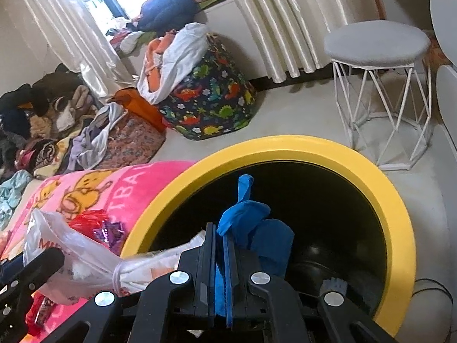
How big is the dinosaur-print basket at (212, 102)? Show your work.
Physical span ≈ 50.5 cm
Opposite edges: (185, 137), (236, 67)
Apparent span = √((236 − 185)² + (137 − 67)²) = 87 px
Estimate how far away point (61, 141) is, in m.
1.545
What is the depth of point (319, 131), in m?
1.021
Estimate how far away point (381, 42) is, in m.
0.469
